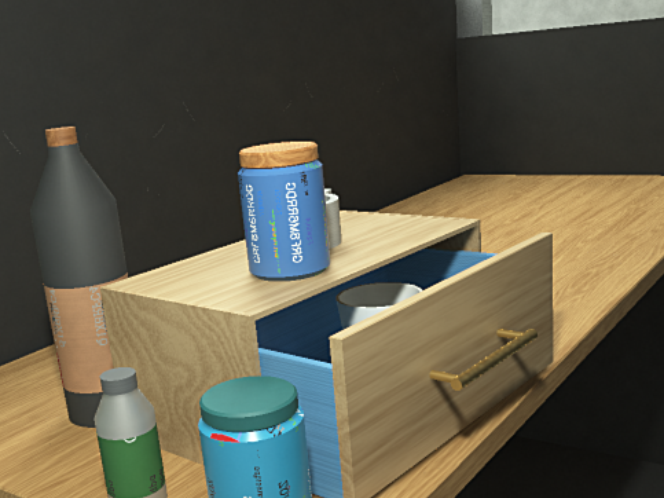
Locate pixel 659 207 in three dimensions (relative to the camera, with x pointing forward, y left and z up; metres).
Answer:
(1.670, -0.631, 0.079)

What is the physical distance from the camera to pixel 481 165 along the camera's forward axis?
221.8 cm

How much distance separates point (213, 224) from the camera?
56.96 inches

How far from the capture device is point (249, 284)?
0.773 meters

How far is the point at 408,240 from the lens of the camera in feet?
2.920

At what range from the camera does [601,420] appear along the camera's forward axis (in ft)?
7.231

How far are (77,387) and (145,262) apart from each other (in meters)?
0.474

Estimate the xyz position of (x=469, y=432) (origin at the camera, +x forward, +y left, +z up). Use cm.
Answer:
(79.3, -13.0, -17.4)

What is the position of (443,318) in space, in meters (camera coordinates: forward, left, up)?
(0.740, -0.098, -0.061)

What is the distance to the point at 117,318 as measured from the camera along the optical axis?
2.614 feet

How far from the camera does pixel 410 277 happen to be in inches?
39.89

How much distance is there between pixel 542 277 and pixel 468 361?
0.159 meters

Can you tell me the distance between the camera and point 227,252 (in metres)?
0.907

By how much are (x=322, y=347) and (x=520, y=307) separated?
227 mm

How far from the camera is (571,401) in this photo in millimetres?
2237

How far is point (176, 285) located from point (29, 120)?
47.0 centimetres

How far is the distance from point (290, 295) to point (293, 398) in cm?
13.4

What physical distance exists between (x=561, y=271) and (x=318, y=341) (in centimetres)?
51.2
